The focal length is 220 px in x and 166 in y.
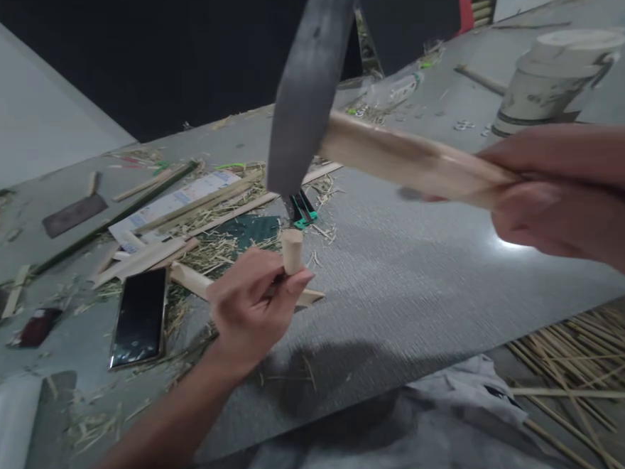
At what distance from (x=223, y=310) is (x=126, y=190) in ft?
1.968

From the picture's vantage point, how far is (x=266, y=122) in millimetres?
625

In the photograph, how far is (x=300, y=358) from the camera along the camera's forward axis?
267mm

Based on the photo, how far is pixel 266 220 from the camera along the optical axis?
41.3 cm

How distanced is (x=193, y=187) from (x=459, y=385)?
66.3 centimetres

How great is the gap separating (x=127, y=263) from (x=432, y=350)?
1.645 feet

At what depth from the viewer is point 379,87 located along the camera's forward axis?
1.702ft

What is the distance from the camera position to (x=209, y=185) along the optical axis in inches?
19.59

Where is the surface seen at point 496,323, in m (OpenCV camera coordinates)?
(0.208, 0.134, 0.237)

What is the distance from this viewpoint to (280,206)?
423 millimetres

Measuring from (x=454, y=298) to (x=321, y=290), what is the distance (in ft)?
0.552

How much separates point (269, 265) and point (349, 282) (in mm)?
163

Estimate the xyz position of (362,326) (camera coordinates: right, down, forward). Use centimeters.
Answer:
(6.2, 14.9, 26.9)

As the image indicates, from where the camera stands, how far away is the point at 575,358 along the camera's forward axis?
0.747 metres

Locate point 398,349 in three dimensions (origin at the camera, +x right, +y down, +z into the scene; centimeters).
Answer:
(9.7, 17.2, 24.6)

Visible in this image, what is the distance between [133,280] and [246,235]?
7.81 inches

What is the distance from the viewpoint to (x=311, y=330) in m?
0.283

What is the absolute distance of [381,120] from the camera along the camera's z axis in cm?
51.7
